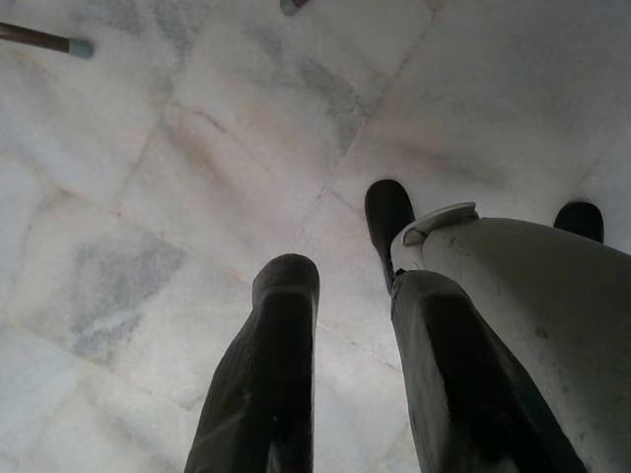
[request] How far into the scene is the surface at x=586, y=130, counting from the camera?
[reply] ~58.4 cm
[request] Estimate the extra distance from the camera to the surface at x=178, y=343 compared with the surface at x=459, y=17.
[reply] ~10.1 cm
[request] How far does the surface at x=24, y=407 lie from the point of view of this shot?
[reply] ~71.4 cm
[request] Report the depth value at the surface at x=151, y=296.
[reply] ~67.0 cm
